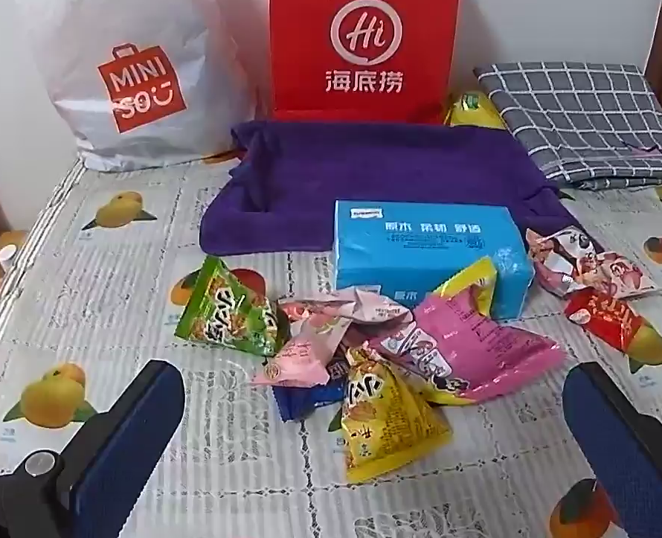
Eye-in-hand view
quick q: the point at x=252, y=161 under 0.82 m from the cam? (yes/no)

Yes

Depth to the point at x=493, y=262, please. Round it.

Approx. 0.33 m

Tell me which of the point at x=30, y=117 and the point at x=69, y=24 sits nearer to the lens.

The point at x=69, y=24

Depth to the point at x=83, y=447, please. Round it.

Approx. 0.07 m

